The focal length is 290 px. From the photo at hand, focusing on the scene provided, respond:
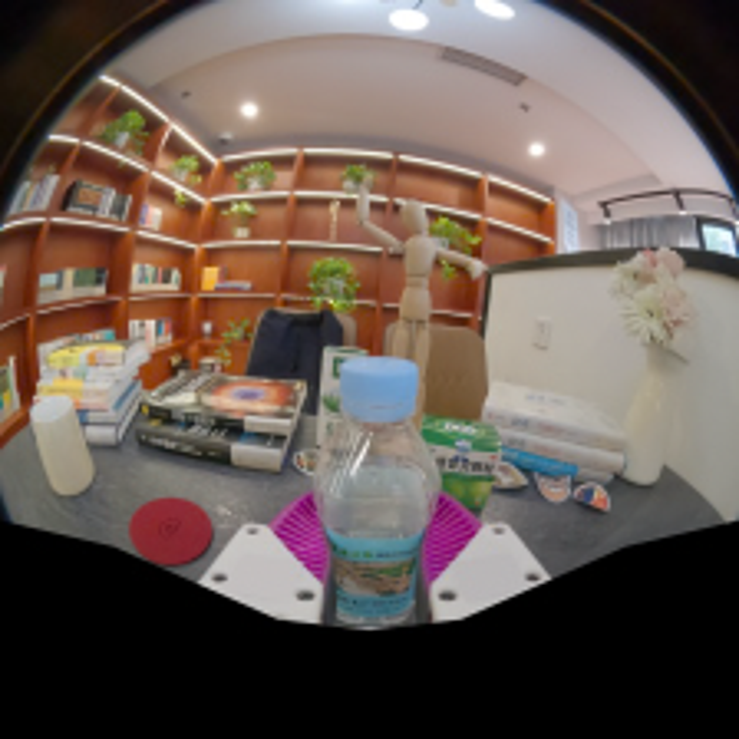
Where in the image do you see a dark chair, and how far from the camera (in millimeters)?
(295, 344), 936 millimeters

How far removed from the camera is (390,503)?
9.1 cm

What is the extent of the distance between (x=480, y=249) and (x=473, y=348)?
5.061ft

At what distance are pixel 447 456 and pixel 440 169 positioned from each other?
255.8cm

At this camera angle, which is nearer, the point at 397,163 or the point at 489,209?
the point at 397,163

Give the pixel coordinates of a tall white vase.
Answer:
(651,417)

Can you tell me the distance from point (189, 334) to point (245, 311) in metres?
0.557

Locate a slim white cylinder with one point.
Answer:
(61, 443)

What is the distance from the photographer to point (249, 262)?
86.00 inches

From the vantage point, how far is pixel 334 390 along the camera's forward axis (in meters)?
0.352

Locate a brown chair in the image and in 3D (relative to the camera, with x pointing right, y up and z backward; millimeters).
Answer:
[453, 364], at (304, 13, -1038)

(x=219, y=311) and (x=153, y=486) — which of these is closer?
(x=153, y=486)

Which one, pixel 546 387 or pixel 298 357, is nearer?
pixel 546 387

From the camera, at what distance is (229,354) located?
2.197m

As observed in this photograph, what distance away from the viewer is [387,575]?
100mm

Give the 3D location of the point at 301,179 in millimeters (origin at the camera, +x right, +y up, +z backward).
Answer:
(-593, 1606, -2025)

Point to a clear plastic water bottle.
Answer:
[381, 496]

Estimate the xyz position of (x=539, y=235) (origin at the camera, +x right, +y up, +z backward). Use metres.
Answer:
(1.516, 1.192, -2.070)

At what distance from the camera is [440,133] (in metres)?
1.679

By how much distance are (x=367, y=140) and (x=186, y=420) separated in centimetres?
252.9

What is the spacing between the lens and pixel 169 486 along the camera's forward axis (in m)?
0.225

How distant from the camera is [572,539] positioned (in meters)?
0.194

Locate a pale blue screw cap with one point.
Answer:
[384,390]
